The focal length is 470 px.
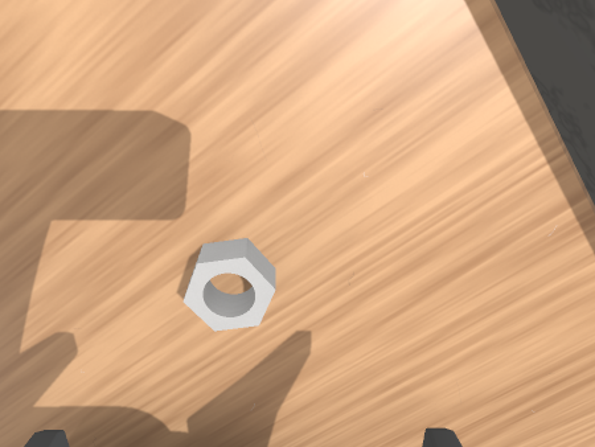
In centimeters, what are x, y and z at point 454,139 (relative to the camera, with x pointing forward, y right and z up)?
(17.8, 5.9, 3.1)

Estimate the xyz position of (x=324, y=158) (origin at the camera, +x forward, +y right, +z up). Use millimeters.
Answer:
(179, 10, 25)

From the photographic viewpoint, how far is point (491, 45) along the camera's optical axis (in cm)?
16.5

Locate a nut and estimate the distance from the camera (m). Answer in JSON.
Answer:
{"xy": [230, 304], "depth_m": 0.195}

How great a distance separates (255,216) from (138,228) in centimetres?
4.8

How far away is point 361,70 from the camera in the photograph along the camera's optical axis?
166 millimetres

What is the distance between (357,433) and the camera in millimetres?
240

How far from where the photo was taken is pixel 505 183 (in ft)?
0.610

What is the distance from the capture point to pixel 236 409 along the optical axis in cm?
23.0

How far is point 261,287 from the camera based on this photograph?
7.15 inches

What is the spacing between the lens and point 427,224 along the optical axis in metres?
0.192

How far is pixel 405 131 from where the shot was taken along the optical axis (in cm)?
17.6
